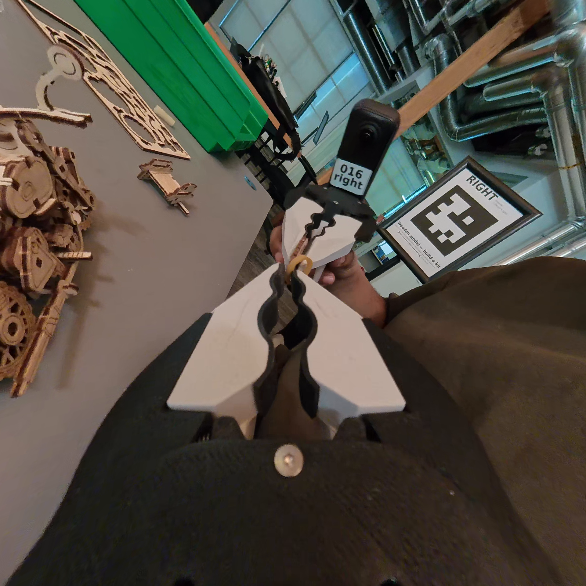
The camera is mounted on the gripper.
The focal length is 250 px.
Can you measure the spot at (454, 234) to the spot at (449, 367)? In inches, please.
23.9 inches
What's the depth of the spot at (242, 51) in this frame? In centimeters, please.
128.1 centimeters
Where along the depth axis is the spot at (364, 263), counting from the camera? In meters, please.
4.554 meters
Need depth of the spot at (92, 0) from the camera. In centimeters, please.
31.5 centimeters
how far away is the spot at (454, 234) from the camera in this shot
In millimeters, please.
685 millimeters
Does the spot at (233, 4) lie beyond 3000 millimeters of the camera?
yes
